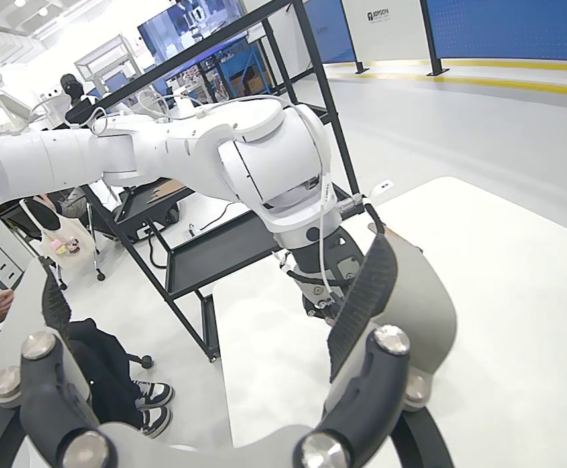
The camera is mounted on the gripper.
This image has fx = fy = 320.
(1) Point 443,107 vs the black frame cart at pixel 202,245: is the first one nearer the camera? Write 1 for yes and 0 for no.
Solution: 0
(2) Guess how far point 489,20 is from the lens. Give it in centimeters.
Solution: 259.5 centimeters.
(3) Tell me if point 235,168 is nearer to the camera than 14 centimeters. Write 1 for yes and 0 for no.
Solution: 0
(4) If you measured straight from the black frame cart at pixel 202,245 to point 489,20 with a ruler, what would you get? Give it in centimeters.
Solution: 288.0 centimeters.
